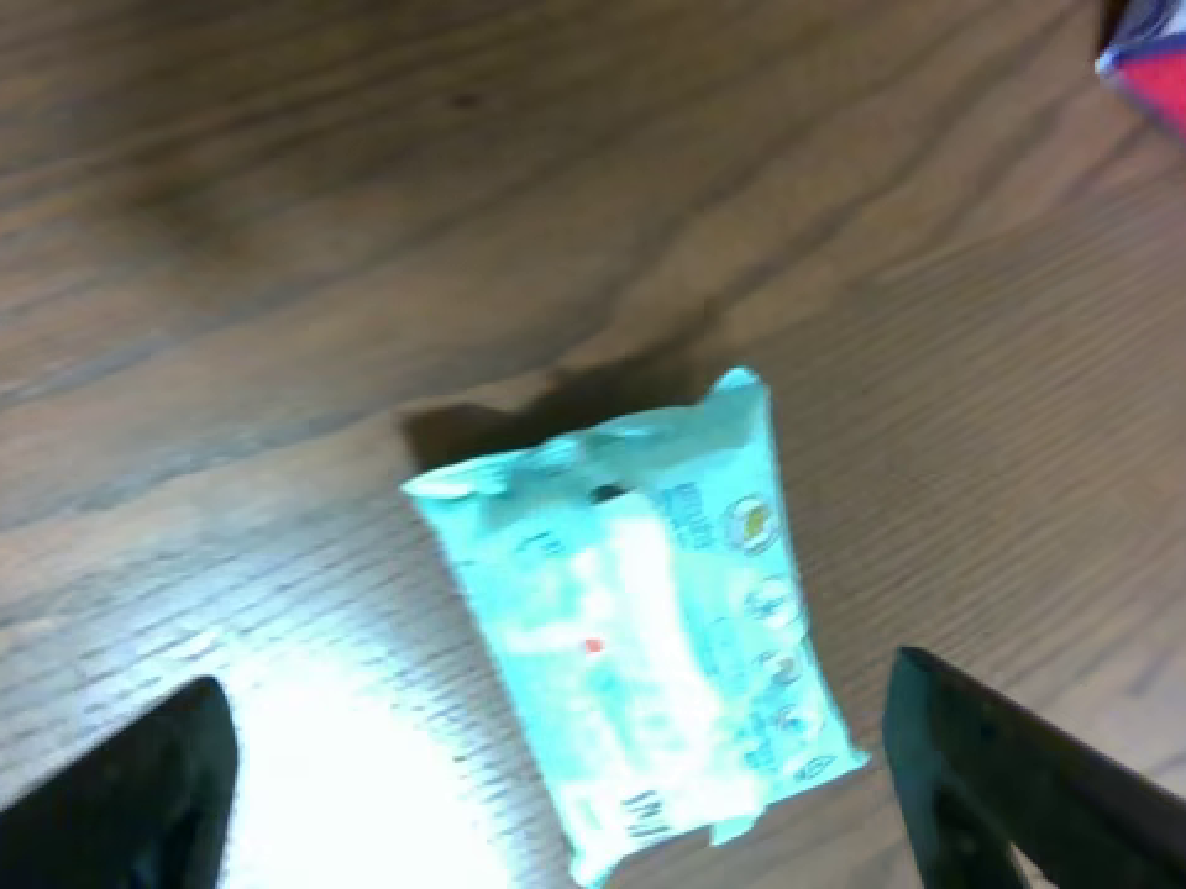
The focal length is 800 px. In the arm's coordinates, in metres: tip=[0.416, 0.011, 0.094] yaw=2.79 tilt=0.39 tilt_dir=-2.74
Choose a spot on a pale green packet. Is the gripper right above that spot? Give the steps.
Pale green packet: pixel (609, 529)
Spot straight below the gripper: (416, 520)
Error right in the image ~ 0.037 m
Error up in the image ~ 0.004 m
Image right, in the arm's axes = (cos(yaw), sin(yaw)) = (cos(2.79), sin(2.79)) = (-0.939, 0.344)
Image up, in the arm's axes = (-sin(yaw), cos(yaw)) = (-0.344, -0.939)
Move = error right * image right + error up * image up = 0.037 * (-0.939, 0.344) + 0.004 * (-0.344, -0.939) = (-0.036, 0.009) m
Goal = tip + move = (0.416, 0.011) + (-0.036, 0.009) = (0.380, 0.020) m
Length of the move = sqrt((-0.036)**2 + 0.009**2) = 0.037 m
Lined up (within 0.02 m)? 0.037 >= 0.02, so no
